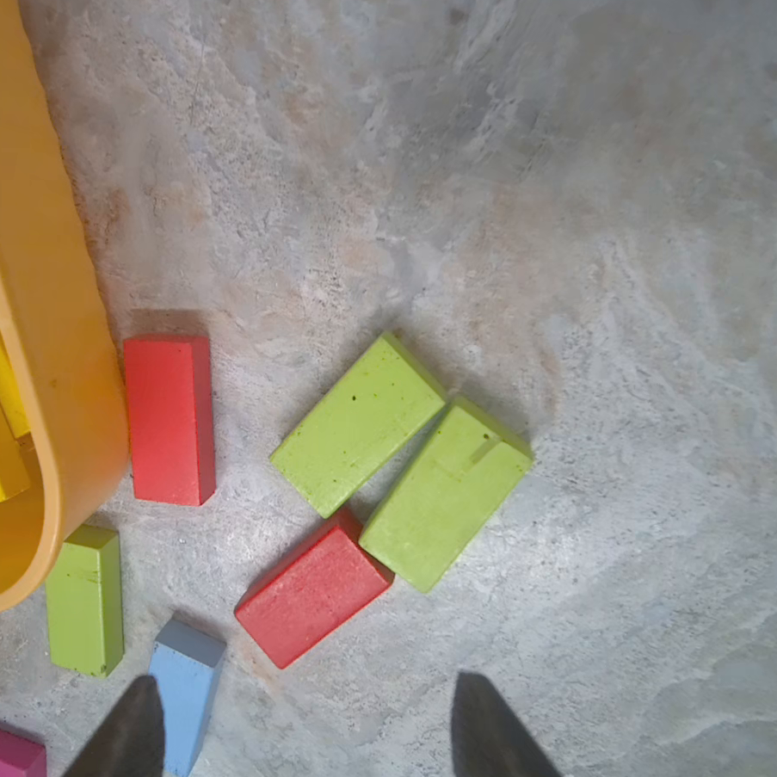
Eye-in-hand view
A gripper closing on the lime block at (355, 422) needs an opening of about 0.030 m.
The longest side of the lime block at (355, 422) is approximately 0.061 m.
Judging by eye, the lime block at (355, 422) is 0.198 m from the camera.
